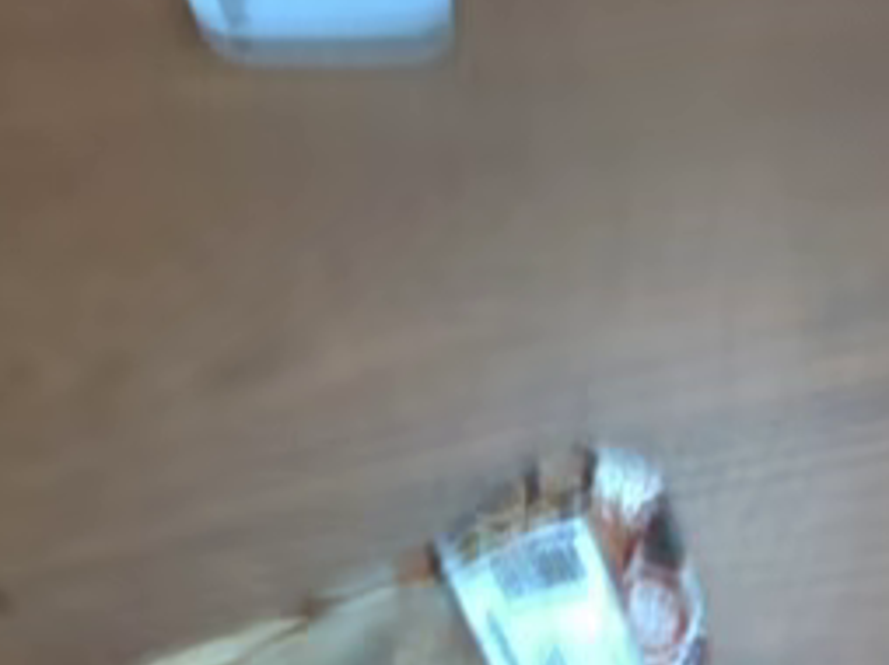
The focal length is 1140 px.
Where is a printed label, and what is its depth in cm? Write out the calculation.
Position in the image: (540, 600)
Endpoints: (482, 644), (617, 597)
Apparent span = sqrt((617 - 482)**2 + (644 - 597)**2) = 143 px
True span ~ 3.9 cm
Distance = focal length * true span / apparent span = 1140 * 3.9 / 143 = 31.1 cm
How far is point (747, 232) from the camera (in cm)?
37.4
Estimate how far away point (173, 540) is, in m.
0.367
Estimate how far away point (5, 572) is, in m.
0.371
